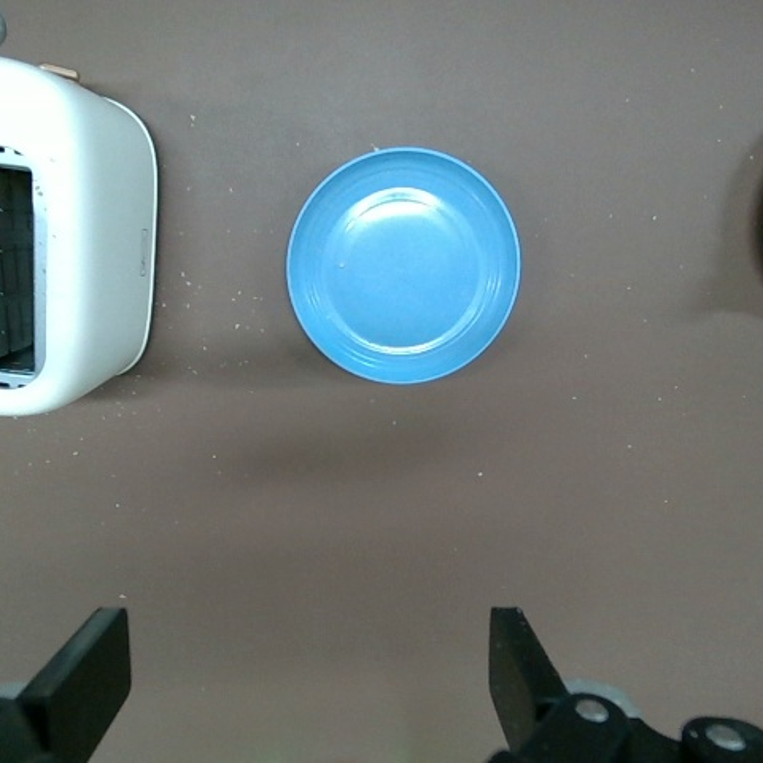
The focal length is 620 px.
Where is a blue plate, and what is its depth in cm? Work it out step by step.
Pixel: (402, 245)
Edge pixels: (402, 148), (402, 382)
Apparent size = 382 - 148 = 234 px
Actual size ~ 19.7 cm
Distance = focal length * actual size / apparent size = 620 * 19.7 / 234 = 52.2 cm
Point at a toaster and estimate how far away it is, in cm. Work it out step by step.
Pixel: (53, 159)
Edge pixels: (12, 59), (12, 415)
Apparent size = 415 - 59 = 356 px
Actual size ~ 21.7 cm
Distance = focal length * actual size / apparent size = 620 * 21.7 / 356 = 37.8 cm
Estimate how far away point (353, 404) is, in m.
0.58
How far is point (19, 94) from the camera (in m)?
0.36
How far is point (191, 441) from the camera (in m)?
0.58
